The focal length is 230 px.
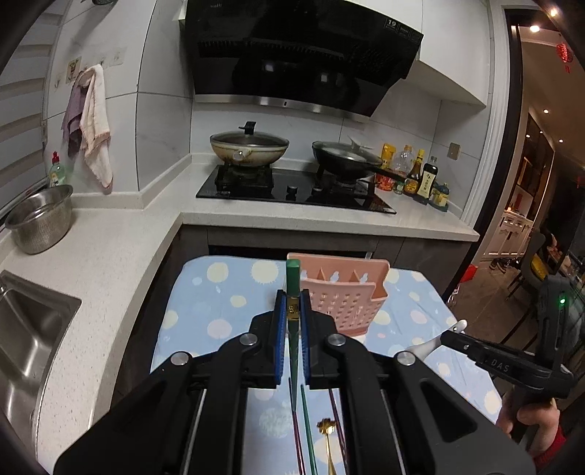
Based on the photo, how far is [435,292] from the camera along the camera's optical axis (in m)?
0.547

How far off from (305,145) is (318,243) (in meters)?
0.635

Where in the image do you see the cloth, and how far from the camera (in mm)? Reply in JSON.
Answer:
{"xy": [273, 421], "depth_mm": 241}

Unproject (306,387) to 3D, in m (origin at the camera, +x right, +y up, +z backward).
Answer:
(0.022, -0.239, -0.300)

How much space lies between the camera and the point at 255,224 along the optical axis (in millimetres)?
659

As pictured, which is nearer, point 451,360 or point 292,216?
point 451,360

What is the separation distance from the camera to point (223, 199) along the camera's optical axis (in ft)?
2.329

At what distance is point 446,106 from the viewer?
38.78 inches

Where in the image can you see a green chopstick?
(293,278)

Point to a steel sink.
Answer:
[26, 336]

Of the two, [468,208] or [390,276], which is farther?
[468,208]

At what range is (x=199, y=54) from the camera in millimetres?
634

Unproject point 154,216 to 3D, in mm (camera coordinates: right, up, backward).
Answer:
(-395, 61, -553)

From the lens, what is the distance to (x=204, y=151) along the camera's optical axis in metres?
1.059

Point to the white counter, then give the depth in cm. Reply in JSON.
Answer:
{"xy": [110, 256], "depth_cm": 37.9}

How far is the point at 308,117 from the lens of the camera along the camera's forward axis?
1.043 metres

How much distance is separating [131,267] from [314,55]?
3.108 feet

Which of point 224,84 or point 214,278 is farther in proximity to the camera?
point 224,84

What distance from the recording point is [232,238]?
2.254ft

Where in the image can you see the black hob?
(293, 186)

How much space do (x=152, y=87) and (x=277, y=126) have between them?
26.84 inches

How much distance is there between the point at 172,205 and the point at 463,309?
2.300m
